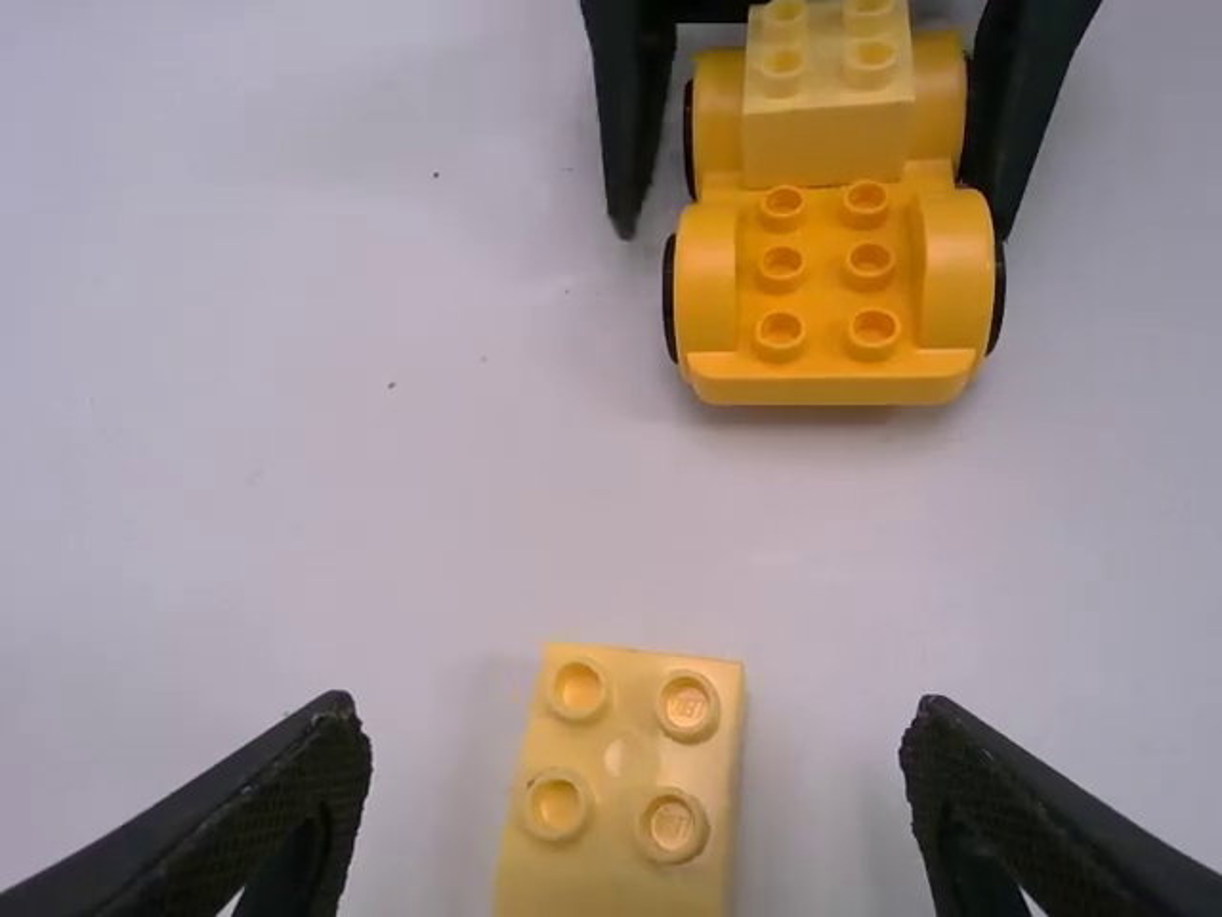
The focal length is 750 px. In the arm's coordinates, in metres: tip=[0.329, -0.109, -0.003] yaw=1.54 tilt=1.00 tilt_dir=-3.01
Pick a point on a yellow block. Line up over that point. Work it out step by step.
Yellow block: pixel (625, 784)
Spot straight below the gripper: (657, 755)
Error right in the image ≈ -0.005 m
Error up in the image ≈ -0.003 m
Image right, in the arm's axes = (cos(yaw), sin(yaw)) = (cos(1.54), sin(1.54)) = (0.031, 1.000)
Image up, in the arm's axes = (-sin(yaw), cos(yaw)) = (-1.000, 0.031)
Move = error right × image right + error up × image up = -0.005 × (0.031, 1.000) + (-0.003) × (-1.000, 0.031) = (0.003, -0.005) m
New position = tip + move = (0.329, -0.109) + (0.003, -0.005) = (0.332, -0.114) m
Distance to move = √(0.003² + (-0.005)²) = 0.006 m
Lined up before the move (within 0.02 m)? 0.006 < 0.02, so yes
